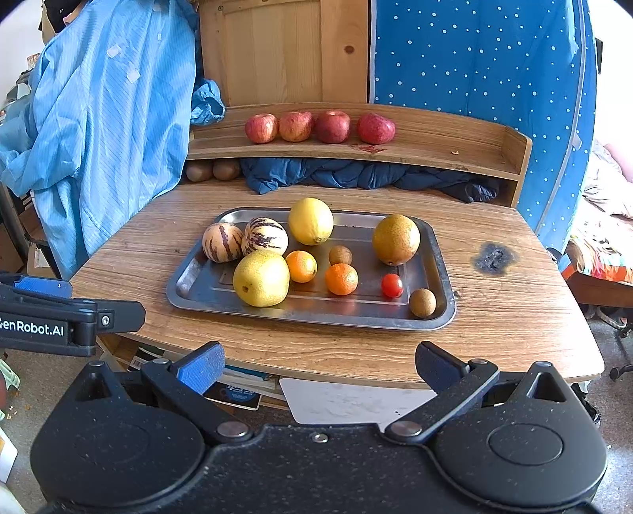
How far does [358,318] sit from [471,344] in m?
0.11

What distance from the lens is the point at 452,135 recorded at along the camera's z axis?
478mm

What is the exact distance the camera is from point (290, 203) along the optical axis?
451 mm

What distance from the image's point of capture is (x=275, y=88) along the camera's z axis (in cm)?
49.8

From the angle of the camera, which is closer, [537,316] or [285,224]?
[537,316]

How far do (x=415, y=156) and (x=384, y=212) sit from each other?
11.7 cm

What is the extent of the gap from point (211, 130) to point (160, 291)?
0.41 metres

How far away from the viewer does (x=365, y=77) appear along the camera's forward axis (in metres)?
0.45

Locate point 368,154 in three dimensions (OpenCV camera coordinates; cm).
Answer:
(7.8, -19.0, 44.3)

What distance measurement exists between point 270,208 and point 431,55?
0.39m

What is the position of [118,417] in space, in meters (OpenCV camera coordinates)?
(-0.046, 0.033, 0.050)

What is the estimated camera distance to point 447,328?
0.839ft

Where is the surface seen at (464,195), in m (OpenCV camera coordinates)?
(0.244, -0.132, 0.449)

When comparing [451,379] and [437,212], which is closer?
[451,379]

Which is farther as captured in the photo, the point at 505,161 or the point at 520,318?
the point at 505,161

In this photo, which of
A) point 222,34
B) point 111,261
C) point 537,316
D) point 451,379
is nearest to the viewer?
point 451,379

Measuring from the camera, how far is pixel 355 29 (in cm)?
39.0

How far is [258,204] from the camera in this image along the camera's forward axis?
1.479ft

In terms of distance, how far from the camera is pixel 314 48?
1.416 ft

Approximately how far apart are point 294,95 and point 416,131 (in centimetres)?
24.3

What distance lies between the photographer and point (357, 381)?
0.23m

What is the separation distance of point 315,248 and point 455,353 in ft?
0.65

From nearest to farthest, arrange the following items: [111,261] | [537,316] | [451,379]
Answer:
[451,379] → [537,316] → [111,261]
